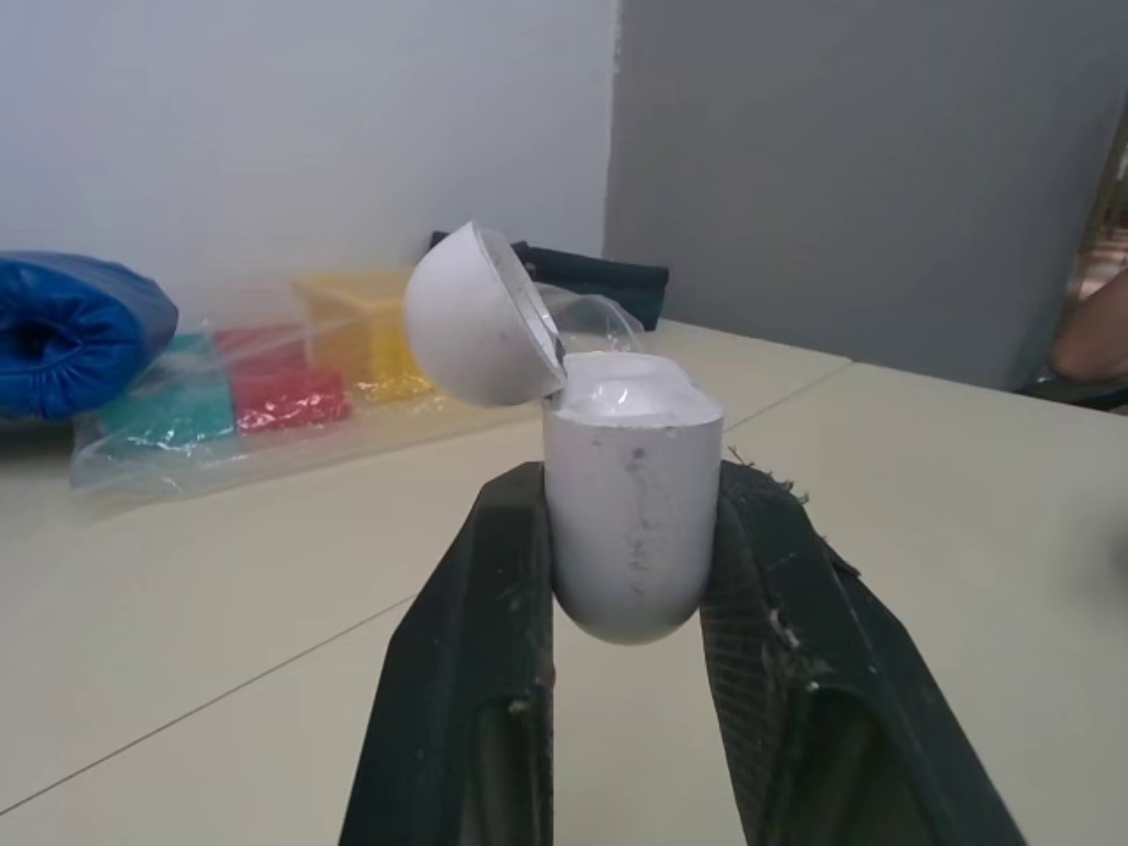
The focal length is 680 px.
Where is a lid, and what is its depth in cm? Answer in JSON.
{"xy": [483, 339], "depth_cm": 7.4}
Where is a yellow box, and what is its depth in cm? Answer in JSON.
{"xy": [355, 309], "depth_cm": 51.1}
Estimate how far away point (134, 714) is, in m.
0.22
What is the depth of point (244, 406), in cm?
39.9
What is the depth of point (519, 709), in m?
0.06
